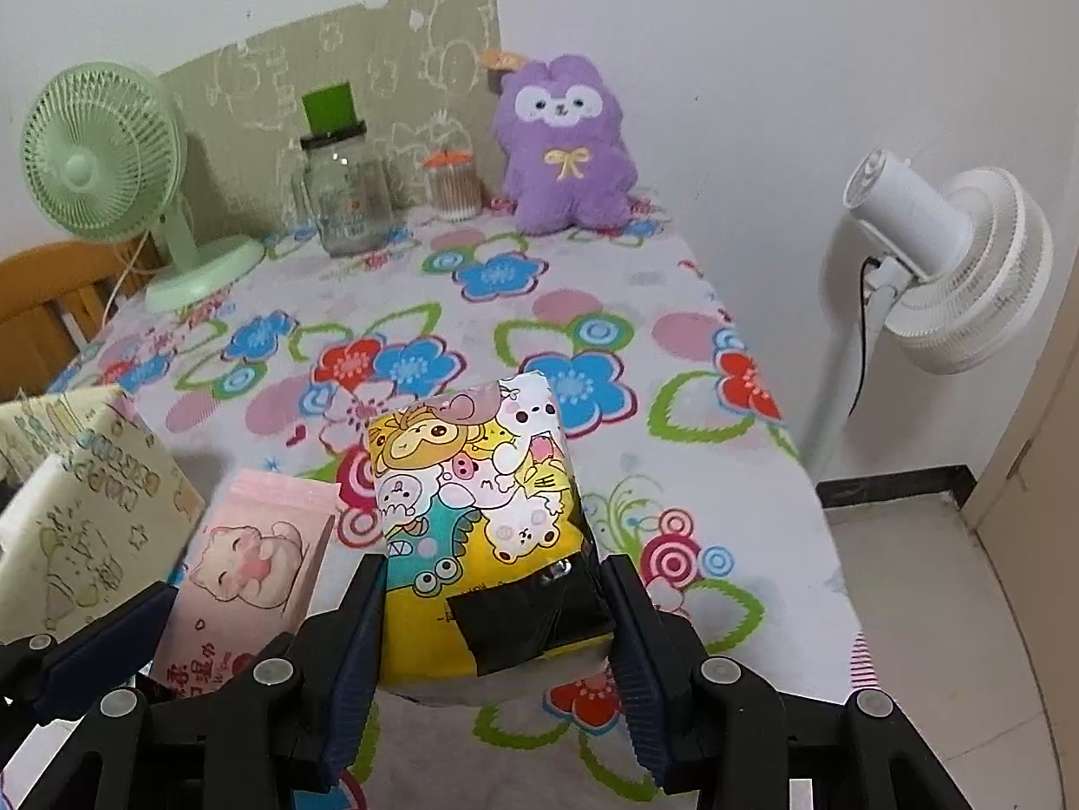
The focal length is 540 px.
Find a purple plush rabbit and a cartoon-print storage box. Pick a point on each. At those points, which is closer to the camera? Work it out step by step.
Purple plush rabbit: pixel (569, 173), depth ~ 47.5 cm
Cartoon-print storage box: pixel (492, 600), depth ~ 10.3 cm
Compare the depths: 10.3 < 47.5
Answer: cartoon-print storage box
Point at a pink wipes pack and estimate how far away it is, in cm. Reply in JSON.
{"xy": [256, 553], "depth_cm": 13.9}
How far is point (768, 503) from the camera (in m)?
0.242
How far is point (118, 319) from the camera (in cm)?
56.6
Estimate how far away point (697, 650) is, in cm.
8.3
